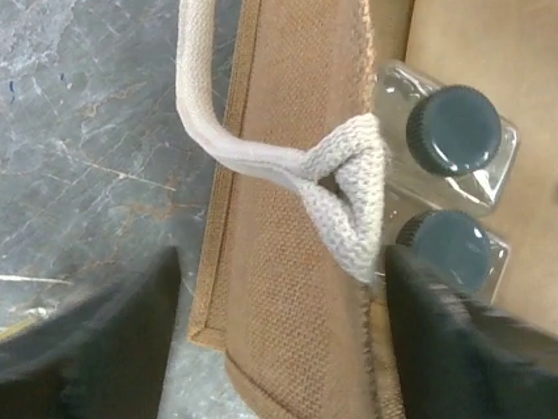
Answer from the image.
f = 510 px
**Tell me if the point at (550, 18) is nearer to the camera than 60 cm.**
yes

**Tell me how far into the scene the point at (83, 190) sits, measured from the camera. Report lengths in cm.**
Roughly 33.6 cm.

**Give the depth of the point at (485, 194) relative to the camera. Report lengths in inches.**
8.4 in.

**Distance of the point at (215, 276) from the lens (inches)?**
That's 13.6 in.

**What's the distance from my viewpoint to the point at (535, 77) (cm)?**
About 27.5 cm from the camera.

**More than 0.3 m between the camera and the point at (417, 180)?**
no

